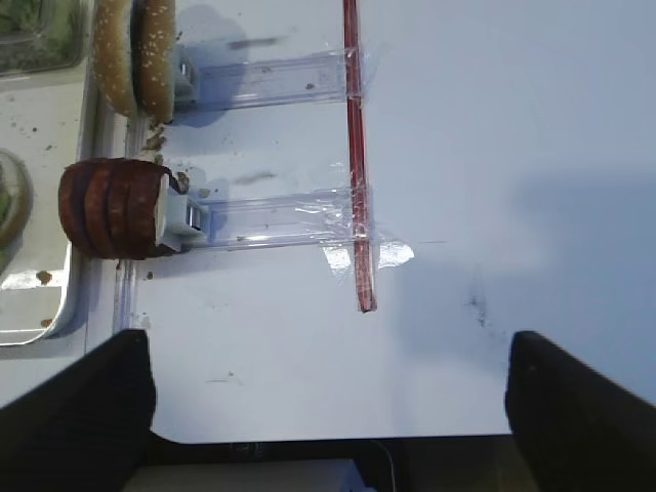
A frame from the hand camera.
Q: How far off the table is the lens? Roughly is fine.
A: About 327 mm.
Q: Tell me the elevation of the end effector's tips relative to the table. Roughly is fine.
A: About 204 mm.
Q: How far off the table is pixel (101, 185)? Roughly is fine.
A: About 62 mm.
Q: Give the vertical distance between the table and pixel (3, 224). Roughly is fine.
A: About 17 mm.
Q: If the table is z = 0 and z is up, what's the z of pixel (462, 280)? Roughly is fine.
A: About 0 mm.
